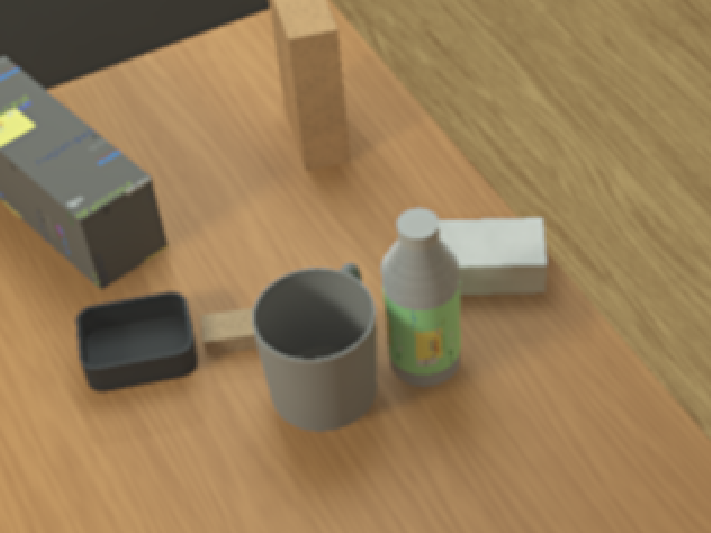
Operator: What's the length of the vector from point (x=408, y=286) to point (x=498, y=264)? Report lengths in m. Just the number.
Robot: 0.138
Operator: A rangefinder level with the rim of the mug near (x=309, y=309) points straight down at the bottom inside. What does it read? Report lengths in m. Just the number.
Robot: 0.088
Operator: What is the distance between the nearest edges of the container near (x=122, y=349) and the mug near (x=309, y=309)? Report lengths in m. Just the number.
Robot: 0.061
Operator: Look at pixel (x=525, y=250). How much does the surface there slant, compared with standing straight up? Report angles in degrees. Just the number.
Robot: 90
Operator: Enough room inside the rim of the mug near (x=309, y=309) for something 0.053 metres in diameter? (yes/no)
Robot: Yes.
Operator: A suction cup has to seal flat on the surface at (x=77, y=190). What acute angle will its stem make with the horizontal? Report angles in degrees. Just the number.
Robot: 90
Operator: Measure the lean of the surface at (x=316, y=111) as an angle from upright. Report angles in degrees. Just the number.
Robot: 0
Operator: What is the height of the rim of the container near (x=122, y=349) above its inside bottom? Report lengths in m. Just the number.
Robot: 0.027
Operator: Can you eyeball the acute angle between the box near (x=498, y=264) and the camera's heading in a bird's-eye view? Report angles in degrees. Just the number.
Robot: 84
